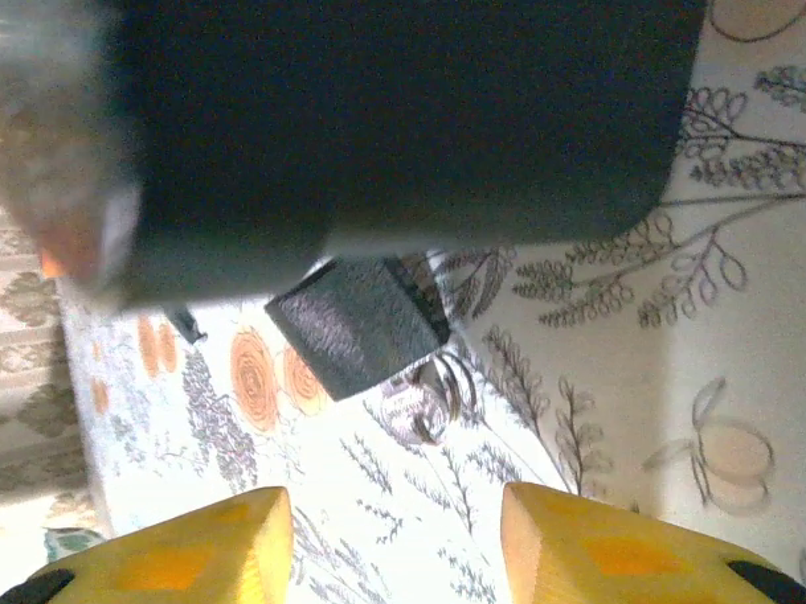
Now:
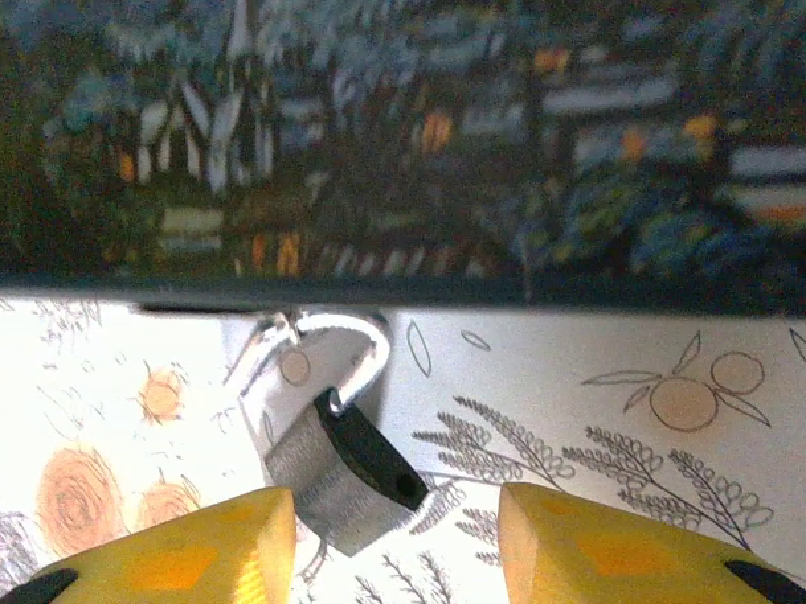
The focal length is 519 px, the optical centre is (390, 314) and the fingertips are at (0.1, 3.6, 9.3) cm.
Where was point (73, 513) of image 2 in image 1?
[250, 384]
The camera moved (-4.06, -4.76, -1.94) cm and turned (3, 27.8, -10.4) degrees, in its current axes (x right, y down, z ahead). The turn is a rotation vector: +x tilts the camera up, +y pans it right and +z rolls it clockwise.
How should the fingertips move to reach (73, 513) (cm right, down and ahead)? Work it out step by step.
Same point in image 1: (250, 384)
Lens distortion: small
Corrected for the turn = (250, 384) rotated by (-3, -27.8, 10.4) degrees = (-113, 376)
Parallax in x = -113 − 73 = -186 px
Pixels from centre = -113 − 390 = -503 px
Depth = (focal length × move right − pixels from centre × move ahead) ÷ parallax = (519 × (-4.06) − (-503) × (-1.94)) ÷ (-186) = (-2107.14 − 975.82) ÷ (-186) = -3082.96 ÷ (-186) = 16.6 cm
Right of the camera ≈ -10.3 cm
Down from the camera ≈ 6.5 cm
Offset = (right, down, depth) − fingertips = (-10.3, 6.5, 16.6) − (0.1, 3.6, 9.3) = (-10.4, 2.9, 7.3) cm
Between the fingers? no
